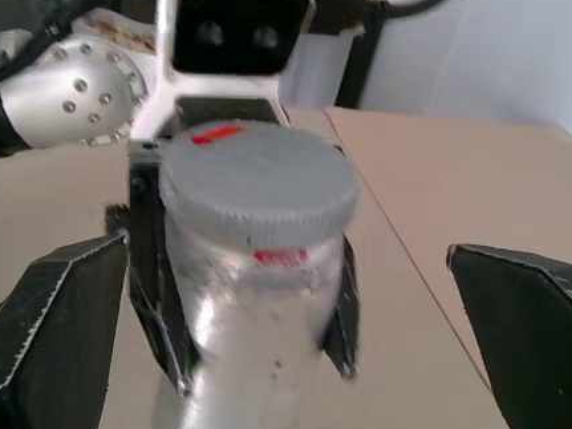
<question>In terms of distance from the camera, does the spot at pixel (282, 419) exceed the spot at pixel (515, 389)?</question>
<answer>Yes</answer>
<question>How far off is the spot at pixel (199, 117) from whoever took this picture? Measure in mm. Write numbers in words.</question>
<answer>One hundred sixty-nine millimetres</answer>
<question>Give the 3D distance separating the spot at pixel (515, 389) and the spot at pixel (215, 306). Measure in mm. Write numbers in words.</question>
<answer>Fifty-nine millimetres</answer>
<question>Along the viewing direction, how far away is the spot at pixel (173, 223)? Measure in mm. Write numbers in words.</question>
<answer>One hundred thirteen millimetres</answer>
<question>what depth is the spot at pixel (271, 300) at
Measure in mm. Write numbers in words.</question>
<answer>One hundred twelve millimetres</answer>
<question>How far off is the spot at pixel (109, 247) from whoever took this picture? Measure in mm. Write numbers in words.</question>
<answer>Eighty-nine millimetres</answer>
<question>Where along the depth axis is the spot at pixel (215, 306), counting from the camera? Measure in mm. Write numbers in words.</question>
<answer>One hundred fourteen millimetres</answer>
